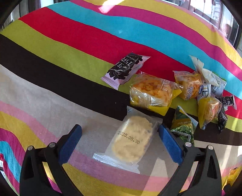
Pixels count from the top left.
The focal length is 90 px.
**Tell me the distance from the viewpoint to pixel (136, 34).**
Roughly 15.7 centimeters

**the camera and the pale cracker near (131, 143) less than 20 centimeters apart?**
Yes

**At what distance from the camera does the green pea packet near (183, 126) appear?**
Roughly 9.4 centimeters

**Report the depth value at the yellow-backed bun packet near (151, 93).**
Roughly 10.6 centimeters

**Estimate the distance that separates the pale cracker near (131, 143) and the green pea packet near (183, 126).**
Roughly 7.0 centimeters

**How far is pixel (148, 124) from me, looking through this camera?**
Roughly 10.2 centimeters

